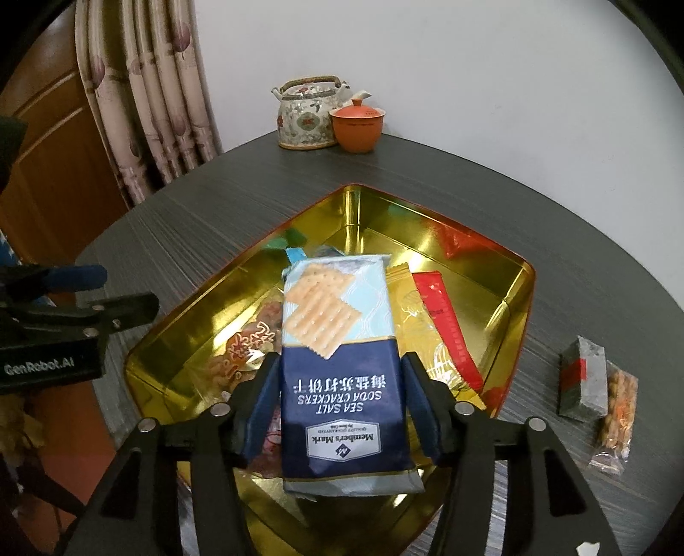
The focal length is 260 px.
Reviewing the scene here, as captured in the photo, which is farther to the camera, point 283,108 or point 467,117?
point 283,108

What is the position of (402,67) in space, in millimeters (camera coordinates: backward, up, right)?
(-331, 391, 110)

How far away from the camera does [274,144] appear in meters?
0.444

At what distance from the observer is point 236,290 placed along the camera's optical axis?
0.179 meters

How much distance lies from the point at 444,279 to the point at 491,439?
167 millimetres

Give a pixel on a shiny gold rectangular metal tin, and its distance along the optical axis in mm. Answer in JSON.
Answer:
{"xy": [516, 274], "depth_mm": 164}

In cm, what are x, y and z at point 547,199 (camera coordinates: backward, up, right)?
(-31.0, 14.7, 33.5)

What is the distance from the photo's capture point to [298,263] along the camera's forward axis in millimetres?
139

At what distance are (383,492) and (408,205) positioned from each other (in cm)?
19.5

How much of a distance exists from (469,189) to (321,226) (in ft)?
0.756

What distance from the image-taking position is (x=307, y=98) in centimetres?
34.8

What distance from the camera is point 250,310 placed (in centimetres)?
19.7

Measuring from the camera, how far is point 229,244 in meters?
0.258

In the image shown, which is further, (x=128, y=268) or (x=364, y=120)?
(x=364, y=120)

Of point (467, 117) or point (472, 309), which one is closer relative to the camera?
point (472, 309)

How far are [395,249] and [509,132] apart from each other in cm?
31.0

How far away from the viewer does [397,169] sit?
346 mm

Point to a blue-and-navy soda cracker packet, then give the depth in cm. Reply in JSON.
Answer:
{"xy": [343, 351], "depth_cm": 11.1}

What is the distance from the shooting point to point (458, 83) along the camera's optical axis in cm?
29.6
